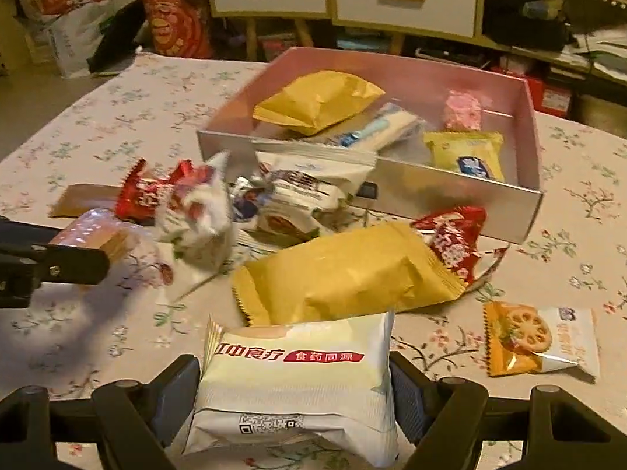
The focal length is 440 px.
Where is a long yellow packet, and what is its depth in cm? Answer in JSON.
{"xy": [378, 269], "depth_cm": 21.1}
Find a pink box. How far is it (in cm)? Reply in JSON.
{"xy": [410, 187], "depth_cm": 27.4}
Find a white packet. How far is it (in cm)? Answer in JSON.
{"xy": [193, 214], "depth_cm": 24.2}
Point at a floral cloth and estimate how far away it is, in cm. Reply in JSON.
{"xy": [624, 240], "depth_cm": 26.2}
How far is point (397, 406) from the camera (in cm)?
12.1
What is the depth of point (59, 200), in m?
0.360
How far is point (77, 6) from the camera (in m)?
1.304
